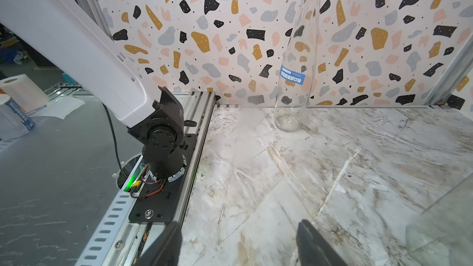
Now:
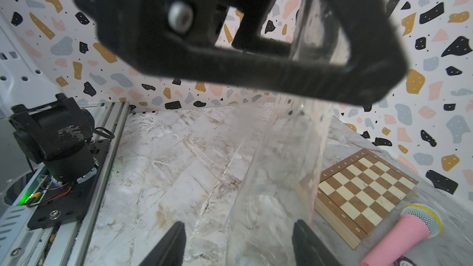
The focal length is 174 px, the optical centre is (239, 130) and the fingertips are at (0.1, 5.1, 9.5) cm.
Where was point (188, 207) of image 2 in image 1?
[274, 250]
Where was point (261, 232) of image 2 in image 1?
out of view
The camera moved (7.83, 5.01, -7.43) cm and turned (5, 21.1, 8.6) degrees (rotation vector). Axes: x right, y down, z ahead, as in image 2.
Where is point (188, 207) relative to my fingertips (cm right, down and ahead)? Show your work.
In image 1: (274, 250)
Lens distortion: small
Without the rotation = (274, 250) rotated by (-5, -21.1, -8.6) degrees = (229, 268)
Shift in y = 268 - 207 = 61 px
Pixels from centre = 268 - 130 = 138 px
Depth = (focal length * move down - pixels from centre * move ahead) / shift = (174 * 5.01 - 138 * (-7.43)) / 61 = (871.74 - (-1025.34)) / 61 = 1897.08 / 61 = 31.1 cm
Right of the camera: about -9.2 cm
Down from the camera: about 12.9 cm
Offset = (right, down, depth) - fingertips = (-9.2, 12.9, 31.1) - (0.1, 5.1, 9.5) = (-9.3, 7.8, 21.6) cm
If I closed now, would that point be between the fingertips? no
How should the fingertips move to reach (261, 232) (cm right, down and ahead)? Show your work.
In image 1: out of view, so can't triangulate
Depth: about 11.8 cm
Right of the camera: about 1.5 cm
Down from the camera: about 6.5 cm
Offset = (right, down, depth) - fingertips = (1.5, 6.5, 11.8) - (0.1, 5.1, 9.5) = (1.4, 1.4, 2.3) cm
If I closed now, would that point be between the fingertips? no
